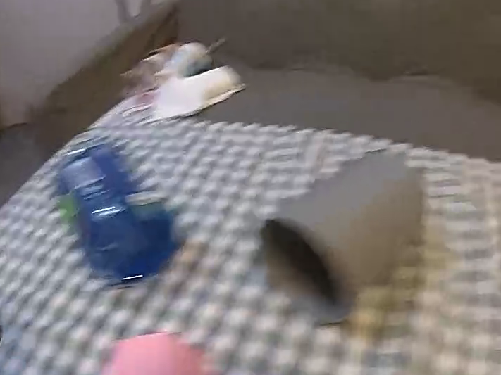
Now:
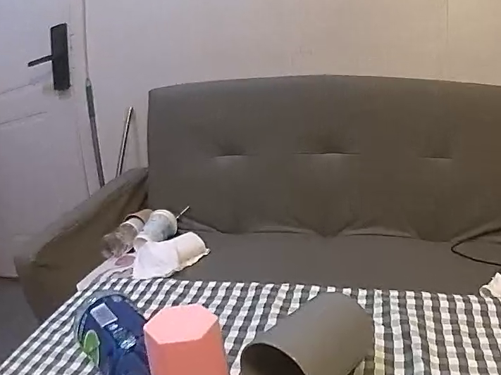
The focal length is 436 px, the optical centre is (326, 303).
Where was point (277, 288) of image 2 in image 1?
[312, 135]
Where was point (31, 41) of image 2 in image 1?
out of view
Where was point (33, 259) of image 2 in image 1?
[44, 105]
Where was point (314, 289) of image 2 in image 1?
[356, 141]
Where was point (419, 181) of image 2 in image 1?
[483, 35]
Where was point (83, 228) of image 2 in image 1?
[100, 67]
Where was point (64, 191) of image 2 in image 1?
[85, 31]
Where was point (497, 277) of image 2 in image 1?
out of view
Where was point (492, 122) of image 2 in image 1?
out of view
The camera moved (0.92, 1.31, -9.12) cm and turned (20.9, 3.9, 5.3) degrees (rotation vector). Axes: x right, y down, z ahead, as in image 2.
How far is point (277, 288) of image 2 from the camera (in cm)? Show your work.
In image 1: (312, 135)
Lens distortion: too large to triangulate
Depth by eye ≈ 51.5 cm
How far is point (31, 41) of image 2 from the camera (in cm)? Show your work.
In image 1: out of view, so can't triangulate
Depth by eye ≈ 113.2 cm
